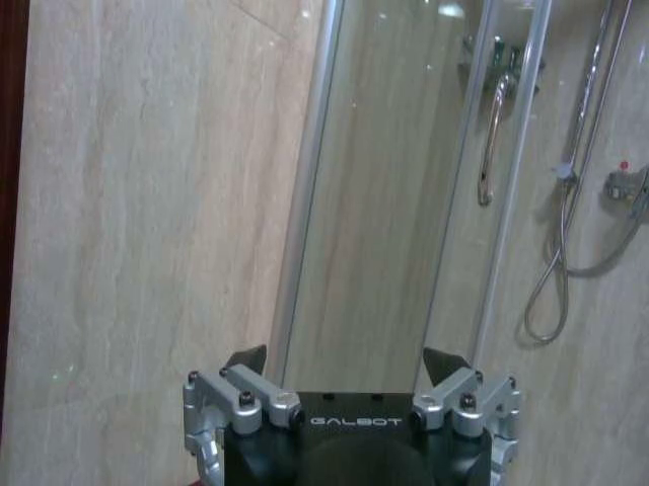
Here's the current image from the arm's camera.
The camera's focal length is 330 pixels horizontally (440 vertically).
Measured from the camera, the point at x=175, y=74 is 616 mm away.
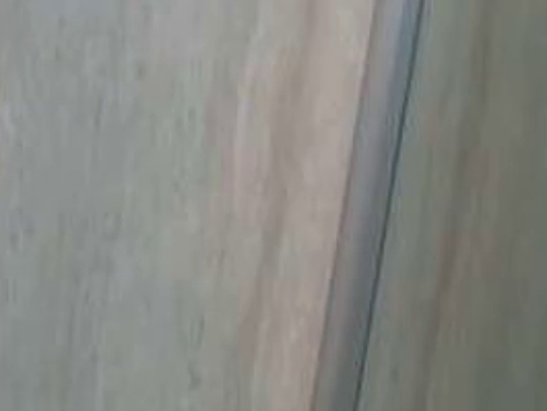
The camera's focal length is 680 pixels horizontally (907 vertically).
Measured from the camera, the point at x=372, y=153 is 706 mm away.
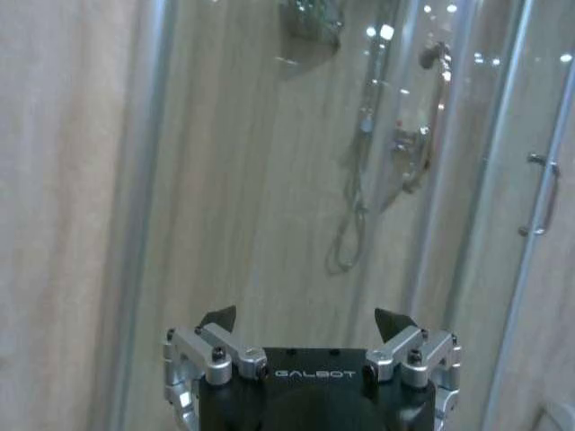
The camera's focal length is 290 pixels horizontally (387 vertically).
Measured from the camera, the point at x=298, y=361 is 150 mm away.
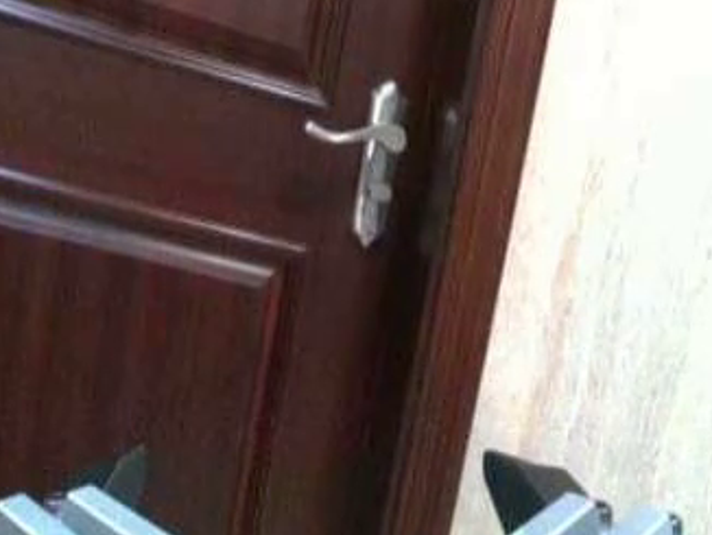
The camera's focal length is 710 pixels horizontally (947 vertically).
Measured from the camera, the point at x=230, y=114 is 801 mm away.
